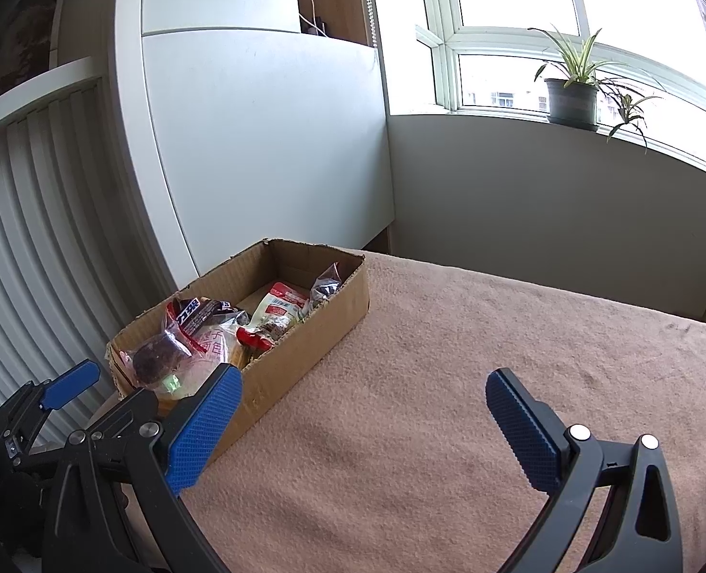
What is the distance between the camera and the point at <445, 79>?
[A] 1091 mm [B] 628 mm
A

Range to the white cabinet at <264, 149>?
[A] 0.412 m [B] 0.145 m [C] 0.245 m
A

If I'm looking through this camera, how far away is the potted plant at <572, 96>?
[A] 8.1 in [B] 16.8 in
B

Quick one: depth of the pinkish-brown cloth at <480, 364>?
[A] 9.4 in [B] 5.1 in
A

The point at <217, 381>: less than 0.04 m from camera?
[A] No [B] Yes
A

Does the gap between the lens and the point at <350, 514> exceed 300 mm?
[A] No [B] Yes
A

